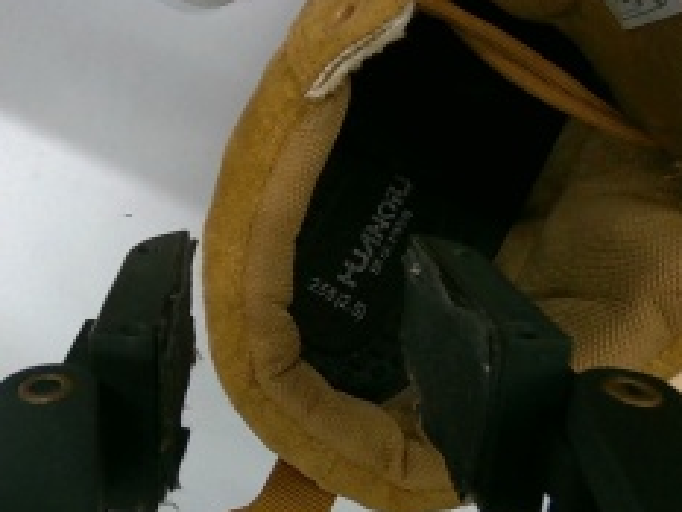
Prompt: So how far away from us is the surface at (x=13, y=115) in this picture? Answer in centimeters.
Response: Approximately 24.7 centimeters.

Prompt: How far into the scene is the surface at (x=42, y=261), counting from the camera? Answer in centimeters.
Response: Somewhere near 25.4 centimeters.

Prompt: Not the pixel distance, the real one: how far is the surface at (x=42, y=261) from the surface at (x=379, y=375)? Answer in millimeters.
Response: Just about 148 millimeters.

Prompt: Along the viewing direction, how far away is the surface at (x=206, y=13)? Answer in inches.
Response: Roughly 9.9 inches from the viewpoint.

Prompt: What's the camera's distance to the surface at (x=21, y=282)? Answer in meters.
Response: Around 0.254 meters.

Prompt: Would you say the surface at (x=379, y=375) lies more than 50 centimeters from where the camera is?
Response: no

